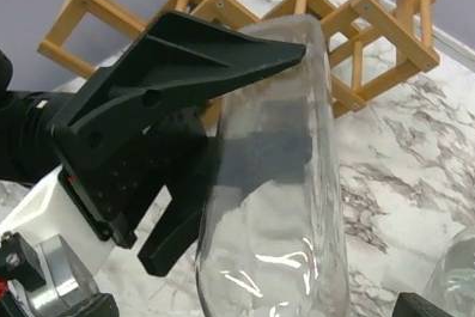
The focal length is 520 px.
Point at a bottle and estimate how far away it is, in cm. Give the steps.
Position in the image: (271, 262)
Edges: (196, 274), (346, 264)
Span in the image = √((346 - 196)² + (274 - 264)²) = 150 px
Actual span ≈ 5.6 cm
Distance = focal length × actual span / span in the image = 520 × 5.6 / 150 = 19.4 cm
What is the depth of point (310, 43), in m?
0.27
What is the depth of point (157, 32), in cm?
26.1
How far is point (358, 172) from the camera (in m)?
0.71
